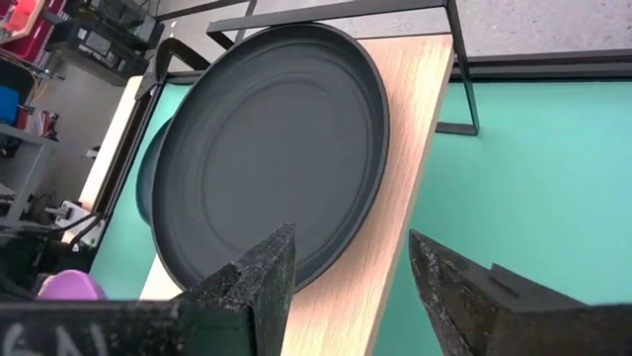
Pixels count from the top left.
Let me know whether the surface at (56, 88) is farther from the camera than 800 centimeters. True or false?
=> false
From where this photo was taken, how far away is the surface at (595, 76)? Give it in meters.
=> 0.259
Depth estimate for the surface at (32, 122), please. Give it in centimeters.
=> 287.6
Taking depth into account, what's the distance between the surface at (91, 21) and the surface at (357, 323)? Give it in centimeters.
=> 270.7
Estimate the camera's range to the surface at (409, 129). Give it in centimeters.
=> 18.3
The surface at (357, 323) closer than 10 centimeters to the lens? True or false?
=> false
